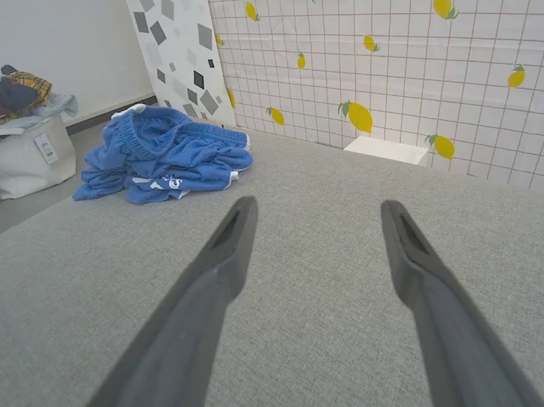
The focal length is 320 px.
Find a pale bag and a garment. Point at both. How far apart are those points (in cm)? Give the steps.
Pale bag: at (8, 165), depth ≈ 115.2 cm
Garment: at (166, 155), depth ≈ 35.9 cm
Gap across the image ≈ 94.3 cm
Depth gap = 115.2 - 35.9 = 79.3 cm
Straight-line distance = √(gap across the image² + depth gap²) = √(94.3² + 79.3²) = 123.2 cm
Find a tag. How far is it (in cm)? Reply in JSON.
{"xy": [42, 141], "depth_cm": 119.2}
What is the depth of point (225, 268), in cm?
8.0
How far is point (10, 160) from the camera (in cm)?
114.9
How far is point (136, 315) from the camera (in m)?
0.245
